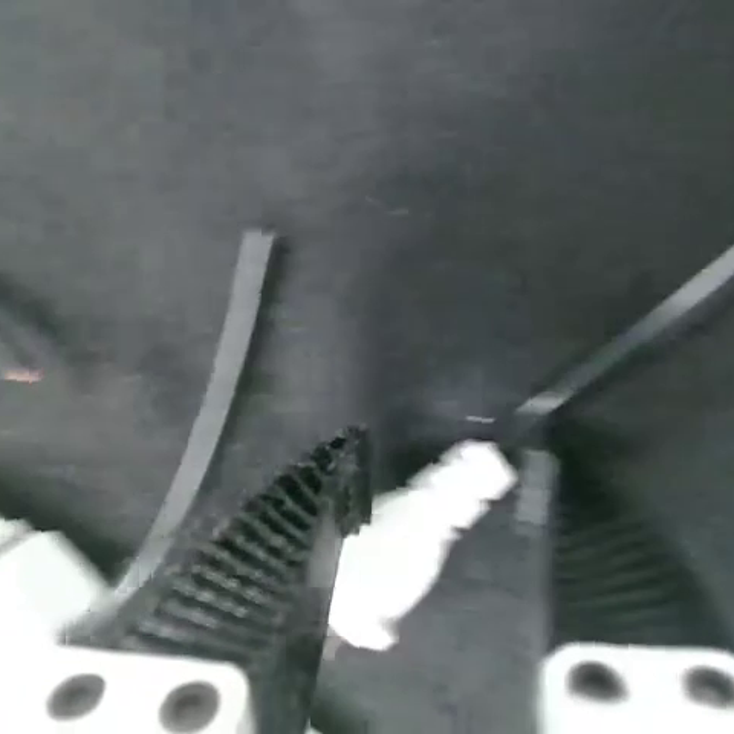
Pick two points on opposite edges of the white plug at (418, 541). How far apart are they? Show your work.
True span: about 1.5 cm
Edge pixels: (373, 508), (444, 561)
Span in the image = sqrt((444 - 373)^2 + (561 - 508)^2) = 89 px
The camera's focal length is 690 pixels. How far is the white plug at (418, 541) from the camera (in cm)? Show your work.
Depth = focal length * true span / span in the image = 690 * 1.5 / 89 = 11.6 cm
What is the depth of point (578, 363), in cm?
10.7
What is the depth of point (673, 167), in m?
0.095
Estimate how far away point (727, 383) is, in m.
0.103
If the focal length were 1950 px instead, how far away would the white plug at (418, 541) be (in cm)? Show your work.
Depth = focal length * true span / span in the image = 1950 * 1.5 / 89 = 32.9 cm
